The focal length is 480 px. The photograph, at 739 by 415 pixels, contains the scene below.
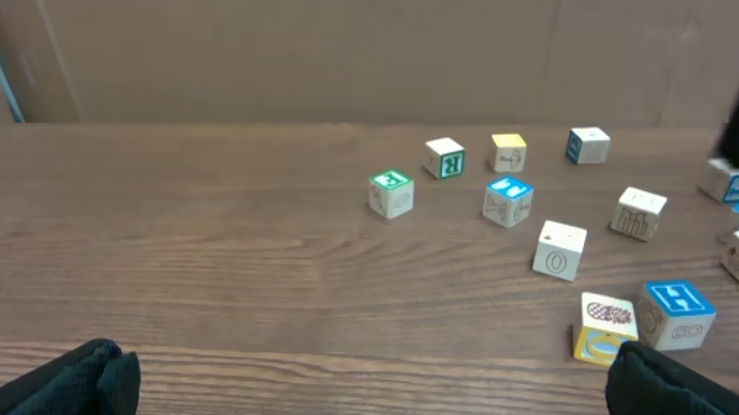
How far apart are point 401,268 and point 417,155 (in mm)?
195

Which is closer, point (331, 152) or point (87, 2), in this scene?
point (331, 152)

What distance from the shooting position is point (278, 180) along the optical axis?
490 millimetres

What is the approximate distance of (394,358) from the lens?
0.299 meters

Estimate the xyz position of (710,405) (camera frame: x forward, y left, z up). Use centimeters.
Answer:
(7.0, -4.9, -2.9)

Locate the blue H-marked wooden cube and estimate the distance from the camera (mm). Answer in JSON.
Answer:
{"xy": [678, 311], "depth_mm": 288}

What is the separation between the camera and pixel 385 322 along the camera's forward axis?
325mm

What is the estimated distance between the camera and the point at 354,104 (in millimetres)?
624

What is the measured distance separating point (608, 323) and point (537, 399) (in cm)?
6.1

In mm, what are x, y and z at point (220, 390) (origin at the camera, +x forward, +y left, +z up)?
(279, 88, -109)

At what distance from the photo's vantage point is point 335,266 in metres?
0.373

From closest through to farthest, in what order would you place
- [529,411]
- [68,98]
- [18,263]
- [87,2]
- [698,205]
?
[529,411] → [18,263] → [698,205] → [87,2] → [68,98]

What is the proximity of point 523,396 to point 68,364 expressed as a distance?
0.255 meters

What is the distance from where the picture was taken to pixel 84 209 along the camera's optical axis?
0.449m

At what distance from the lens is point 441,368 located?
29.2 cm

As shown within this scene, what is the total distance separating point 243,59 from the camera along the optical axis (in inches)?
23.94

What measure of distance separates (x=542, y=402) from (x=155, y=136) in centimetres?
52.5

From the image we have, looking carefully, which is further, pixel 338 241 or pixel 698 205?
pixel 698 205
